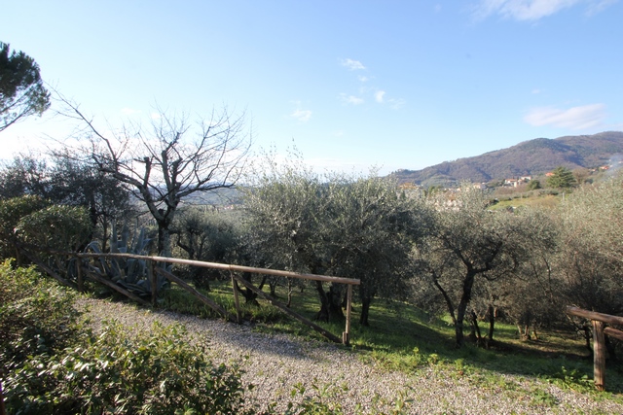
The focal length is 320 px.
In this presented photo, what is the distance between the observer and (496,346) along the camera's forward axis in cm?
1408

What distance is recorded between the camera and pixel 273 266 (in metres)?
8.95

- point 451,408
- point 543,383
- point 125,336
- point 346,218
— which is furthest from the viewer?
point 346,218

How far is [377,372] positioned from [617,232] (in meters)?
11.0

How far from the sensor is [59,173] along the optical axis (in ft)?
44.9

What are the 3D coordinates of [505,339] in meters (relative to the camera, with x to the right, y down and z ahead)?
(9.24, 6.30, 15.44)

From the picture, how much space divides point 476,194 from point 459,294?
4475 mm

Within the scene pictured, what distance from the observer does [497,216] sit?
10.4m

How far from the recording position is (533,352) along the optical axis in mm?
12859

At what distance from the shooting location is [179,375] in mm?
2414

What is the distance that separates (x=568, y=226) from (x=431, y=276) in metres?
5.91

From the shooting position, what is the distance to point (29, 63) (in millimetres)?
12547

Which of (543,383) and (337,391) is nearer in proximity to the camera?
(337,391)

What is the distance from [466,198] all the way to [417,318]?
7429 mm

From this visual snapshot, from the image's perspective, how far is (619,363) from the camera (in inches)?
408

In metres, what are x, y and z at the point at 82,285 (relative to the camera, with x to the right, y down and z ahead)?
(-5.55, 1.88, 7.85)

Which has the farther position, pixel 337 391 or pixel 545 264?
pixel 545 264

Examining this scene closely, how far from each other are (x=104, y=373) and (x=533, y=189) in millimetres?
62580

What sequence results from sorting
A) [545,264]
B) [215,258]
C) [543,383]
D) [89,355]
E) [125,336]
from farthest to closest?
[215,258] → [545,264] → [543,383] → [125,336] → [89,355]

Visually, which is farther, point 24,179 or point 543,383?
point 24,179

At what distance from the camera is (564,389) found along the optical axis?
182 inches

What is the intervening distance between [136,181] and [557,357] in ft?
53.8

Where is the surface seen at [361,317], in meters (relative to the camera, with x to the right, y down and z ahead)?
(1.71, 3.74, 11.04)
